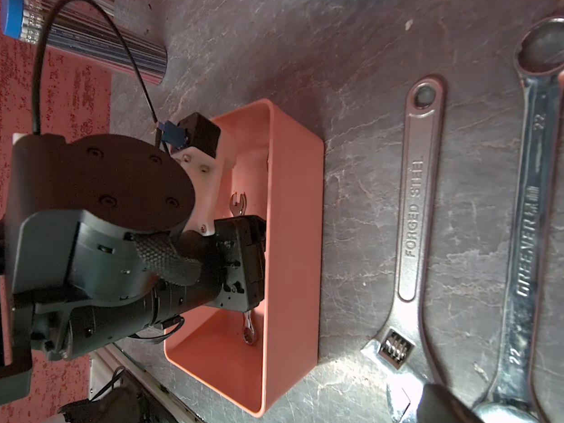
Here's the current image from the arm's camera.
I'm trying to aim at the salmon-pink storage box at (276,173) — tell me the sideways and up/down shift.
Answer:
1 mm right; 21 mm up
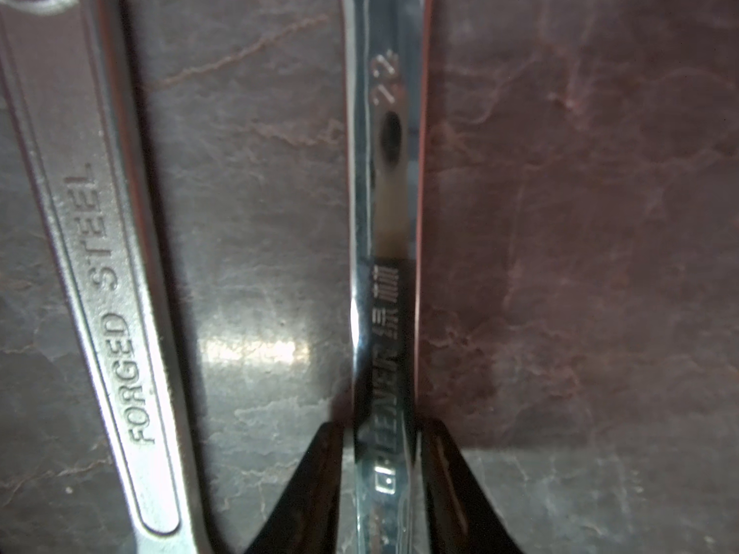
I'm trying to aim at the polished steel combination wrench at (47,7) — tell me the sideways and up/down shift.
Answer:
68 mm left; 100 mm up
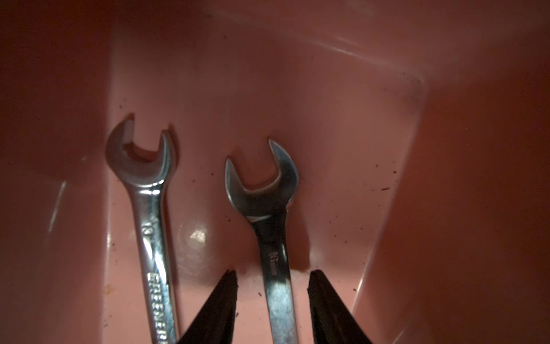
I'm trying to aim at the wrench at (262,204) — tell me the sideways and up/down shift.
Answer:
5 mm left; 35 mm up
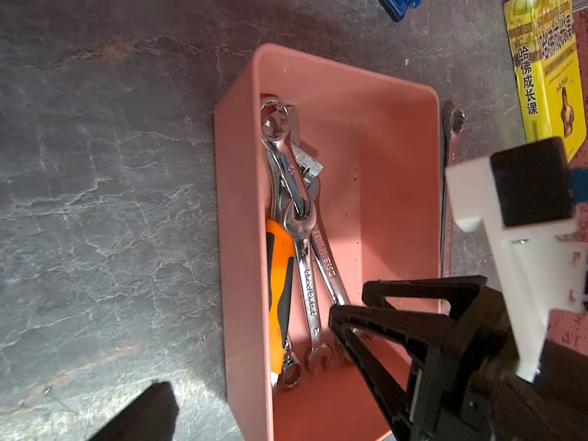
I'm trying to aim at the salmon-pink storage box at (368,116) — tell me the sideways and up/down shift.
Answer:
31 mm right; 23 mm up
